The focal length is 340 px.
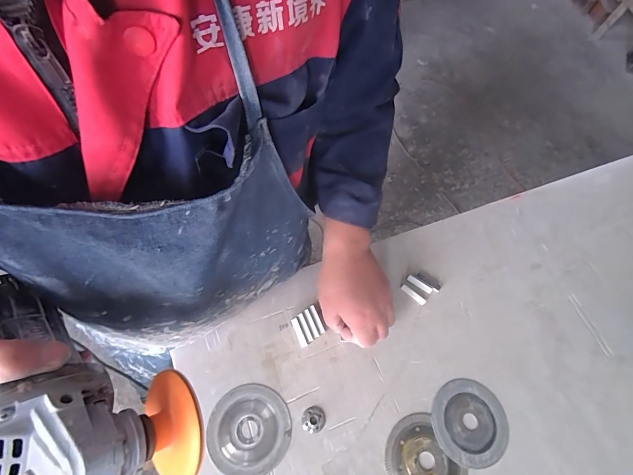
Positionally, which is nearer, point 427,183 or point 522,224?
point 522,224

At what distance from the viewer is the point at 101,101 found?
0.550ft

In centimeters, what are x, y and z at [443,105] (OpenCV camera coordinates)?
(75.1, -78.2, 200.8)

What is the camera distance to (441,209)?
1.65m

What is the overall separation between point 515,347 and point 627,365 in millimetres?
160

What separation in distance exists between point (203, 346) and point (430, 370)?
301mm

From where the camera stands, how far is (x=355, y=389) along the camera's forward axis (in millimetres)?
435

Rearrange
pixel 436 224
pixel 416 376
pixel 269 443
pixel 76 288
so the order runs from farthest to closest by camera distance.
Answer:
pixel 436 224 → pixel 416 376 → pixel 269 443 → pixel 76 288

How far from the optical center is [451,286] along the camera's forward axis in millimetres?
505

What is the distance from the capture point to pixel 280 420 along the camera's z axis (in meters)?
0.41

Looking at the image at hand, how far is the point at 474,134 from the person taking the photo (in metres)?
1.95

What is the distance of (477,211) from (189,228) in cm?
50.4

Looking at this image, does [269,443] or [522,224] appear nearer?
[269,443]

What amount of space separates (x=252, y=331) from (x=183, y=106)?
0.33 metres

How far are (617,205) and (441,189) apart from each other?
1.10 m

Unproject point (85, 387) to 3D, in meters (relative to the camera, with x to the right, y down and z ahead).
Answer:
(-0.150, 0.097, 0.220)

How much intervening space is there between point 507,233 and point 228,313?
456 millimetres

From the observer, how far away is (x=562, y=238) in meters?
0.56

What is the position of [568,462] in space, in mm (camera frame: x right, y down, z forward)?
(310, 276, 417)

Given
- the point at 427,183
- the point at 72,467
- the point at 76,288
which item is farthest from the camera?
the point at 427,183

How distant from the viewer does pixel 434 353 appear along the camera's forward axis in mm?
462

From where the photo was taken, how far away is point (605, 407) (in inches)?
17.65

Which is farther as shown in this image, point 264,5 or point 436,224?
point 436,224
